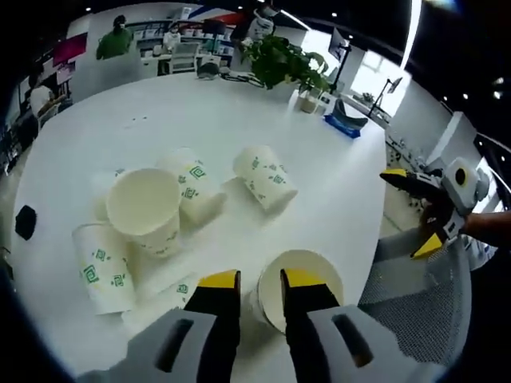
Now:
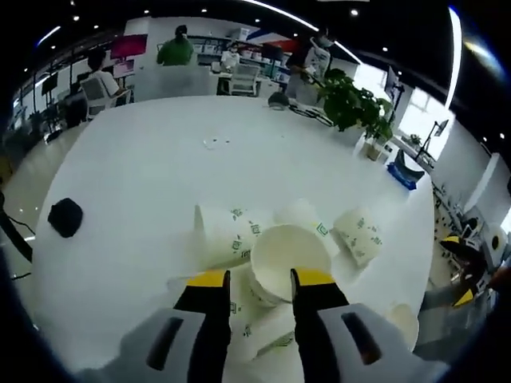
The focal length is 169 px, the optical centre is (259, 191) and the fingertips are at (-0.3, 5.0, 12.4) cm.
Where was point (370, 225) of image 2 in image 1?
[268, 163]
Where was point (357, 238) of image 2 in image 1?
[254, 180]
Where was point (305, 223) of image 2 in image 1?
[177, 168]
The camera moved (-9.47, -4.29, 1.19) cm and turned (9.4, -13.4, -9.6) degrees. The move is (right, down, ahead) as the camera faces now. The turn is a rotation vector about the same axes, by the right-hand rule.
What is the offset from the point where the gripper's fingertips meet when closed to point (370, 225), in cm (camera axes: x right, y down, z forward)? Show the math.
In image 1: (268, 163)
Lens distortion: too large to triangulate
Depth: about 20.5 cm
Right of the camera: about 16.3 cm
Down from the camera: about 5.0 cm
From the fingertips = (right, down, depth) - fingertips = (16.3, 5.0, 20.5) - (-0.3, 5.0, 12.4) = (16.6, 0.0, 8.1) cm
Between the fingers? no
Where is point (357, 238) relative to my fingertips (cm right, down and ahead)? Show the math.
In image 1: (254, 180)
Lens distortion: too large to triangulate
Depth: about 20.7 cm
Right of the camera: about 14.1 cm
Down from the camera: about 6.7 cm
From the fingertips = (right, down, depth) - fingertips = (14.1, 6.7, 20.7) - (-0.3, 5.0, 12.4) = (14.4, 1.7, 8.3) cm
Between the fingers? no
